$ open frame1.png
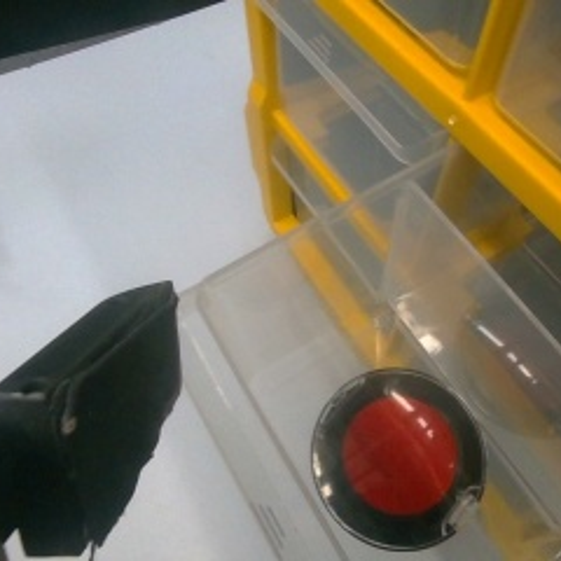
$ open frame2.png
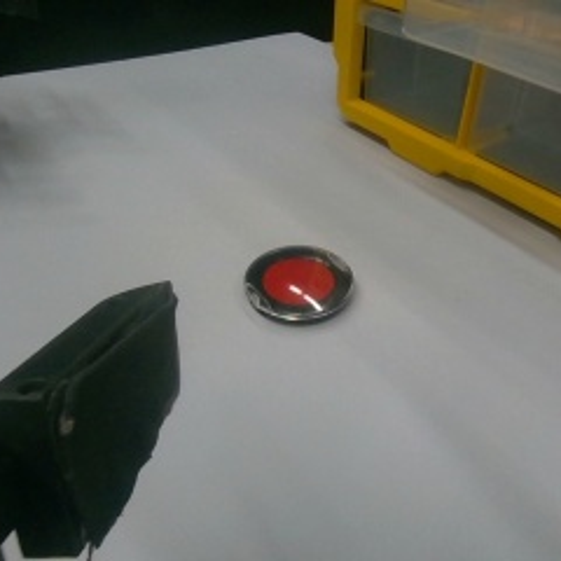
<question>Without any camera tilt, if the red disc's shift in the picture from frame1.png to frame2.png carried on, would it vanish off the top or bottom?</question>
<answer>top</answer>
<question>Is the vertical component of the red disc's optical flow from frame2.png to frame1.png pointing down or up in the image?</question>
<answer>down</answer>
